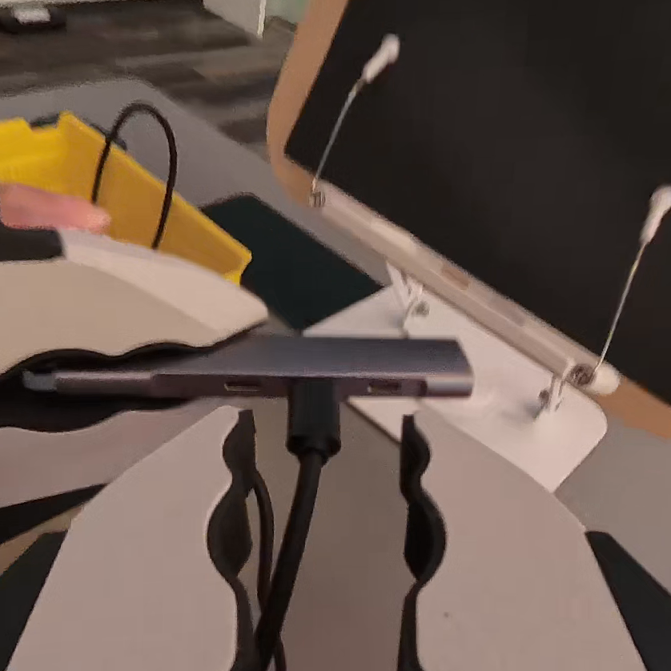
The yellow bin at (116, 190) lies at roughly 49.9 cm from the camera.
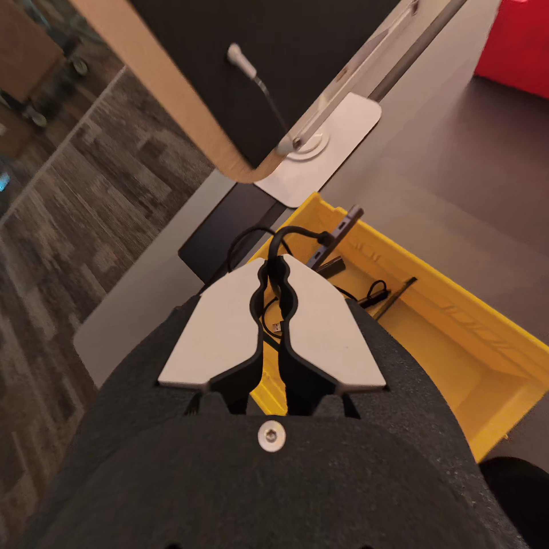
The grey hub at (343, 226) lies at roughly 20.5 cm from the camera.
